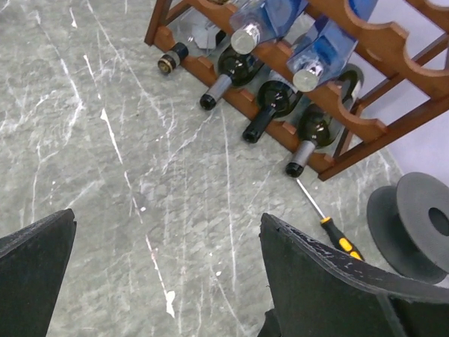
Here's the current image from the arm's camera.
In the image, the sideways direction away from the silver cap at <245, 37> for the gripper is left.
the location of the blue bottle at <263, 19> relative to the silver cap at <245, 37>, in camera left/right, up/down, forward/back: 3.1 cm right, 3.9 cm up and 2.7 cm forward
